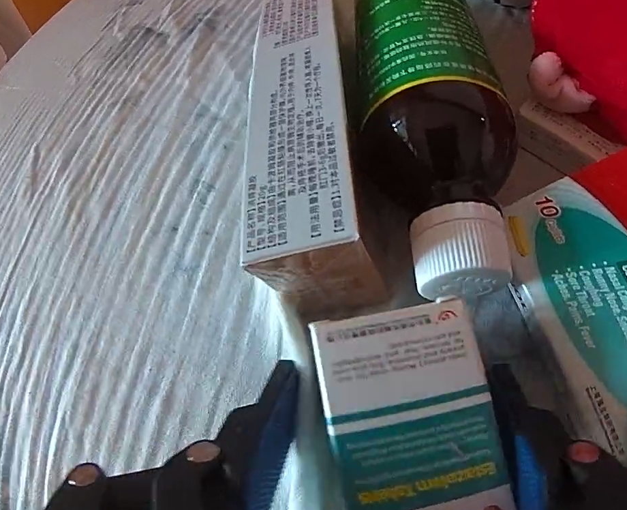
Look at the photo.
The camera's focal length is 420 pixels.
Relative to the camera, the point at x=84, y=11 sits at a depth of 25 centimeters.
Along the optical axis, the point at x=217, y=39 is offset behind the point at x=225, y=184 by 4 centimeters.
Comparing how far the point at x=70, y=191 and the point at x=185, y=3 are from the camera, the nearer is the point at x=70, y=191.
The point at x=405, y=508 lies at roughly 8 centimeters from the camera.
